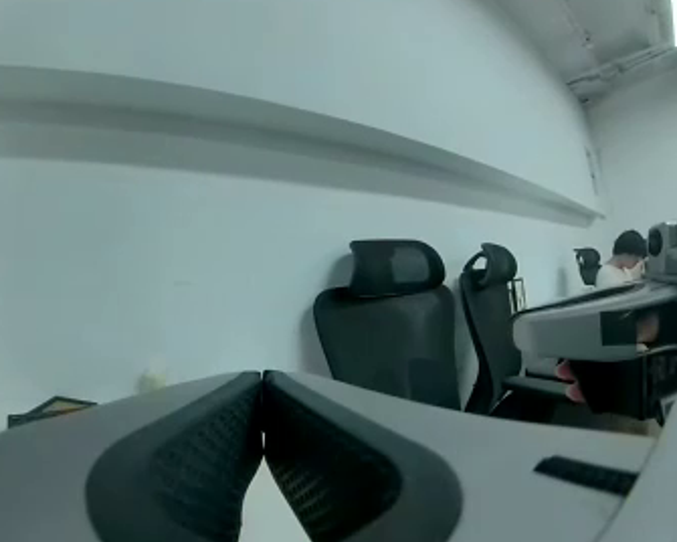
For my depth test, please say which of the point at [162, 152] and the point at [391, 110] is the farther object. point at [391, 110]
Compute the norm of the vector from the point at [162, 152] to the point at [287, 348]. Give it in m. 0.668
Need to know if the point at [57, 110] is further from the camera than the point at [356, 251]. no
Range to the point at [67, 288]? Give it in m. 0.541
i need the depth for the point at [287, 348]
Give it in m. 0.904
